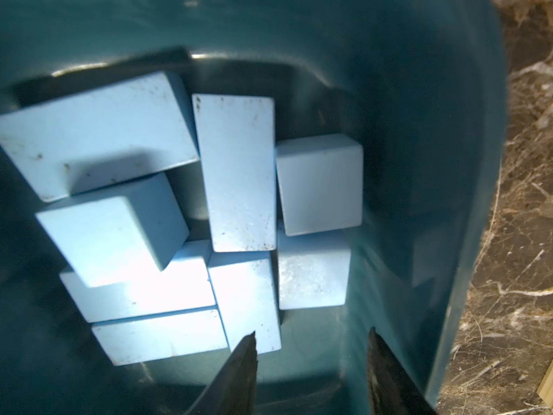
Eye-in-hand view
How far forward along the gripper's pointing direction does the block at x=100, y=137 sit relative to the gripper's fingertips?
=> 2.0 cm
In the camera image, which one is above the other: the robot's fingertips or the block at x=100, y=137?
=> the block at x=100, y=137
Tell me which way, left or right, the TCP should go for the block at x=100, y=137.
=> left
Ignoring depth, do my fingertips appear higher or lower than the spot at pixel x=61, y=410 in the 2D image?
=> higher
